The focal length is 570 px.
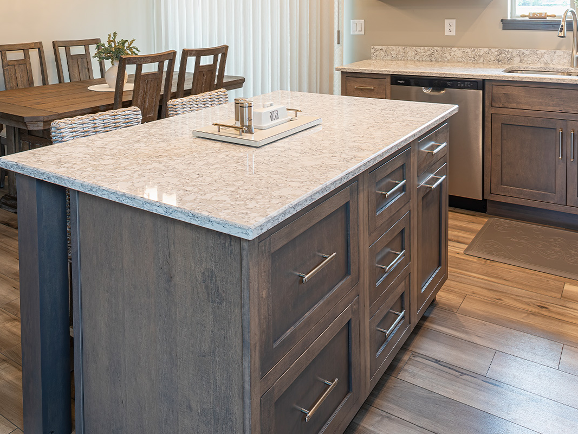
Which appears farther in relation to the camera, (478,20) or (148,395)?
(478,20)

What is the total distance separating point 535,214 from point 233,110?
2.20 meters

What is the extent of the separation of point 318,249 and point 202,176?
361 mm

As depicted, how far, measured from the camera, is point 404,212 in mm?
2032

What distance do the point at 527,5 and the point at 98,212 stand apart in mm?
3526

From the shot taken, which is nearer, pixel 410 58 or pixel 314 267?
pixel 314 267

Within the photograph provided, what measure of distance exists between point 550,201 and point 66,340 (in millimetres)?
2899

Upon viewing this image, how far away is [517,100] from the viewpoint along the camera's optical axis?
3429mm

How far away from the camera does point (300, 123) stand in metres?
2.01

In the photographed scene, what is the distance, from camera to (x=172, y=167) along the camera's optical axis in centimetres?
159

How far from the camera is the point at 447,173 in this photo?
2504 millimetres

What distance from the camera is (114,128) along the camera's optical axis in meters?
2.22

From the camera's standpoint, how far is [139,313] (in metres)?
1.45

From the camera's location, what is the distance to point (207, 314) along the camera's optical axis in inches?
51.4

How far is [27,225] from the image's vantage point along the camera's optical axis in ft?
5.40

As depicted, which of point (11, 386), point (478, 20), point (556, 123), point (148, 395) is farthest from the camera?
point (478, 20)

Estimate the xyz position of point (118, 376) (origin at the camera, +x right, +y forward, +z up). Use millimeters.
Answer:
(-455, 1539, -427)

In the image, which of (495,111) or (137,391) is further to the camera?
(495,111)

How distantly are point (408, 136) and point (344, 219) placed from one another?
0.46 m

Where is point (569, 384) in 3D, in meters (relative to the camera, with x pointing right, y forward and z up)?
(1.02, 2.07, -0.61)

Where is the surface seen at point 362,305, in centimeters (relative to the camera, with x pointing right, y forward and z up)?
(23, 177, -27)

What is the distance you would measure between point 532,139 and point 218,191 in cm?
267

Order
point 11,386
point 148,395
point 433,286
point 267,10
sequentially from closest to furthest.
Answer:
1. point 148,395
2. point 11,386
3. point 433,286
4. point 267,10
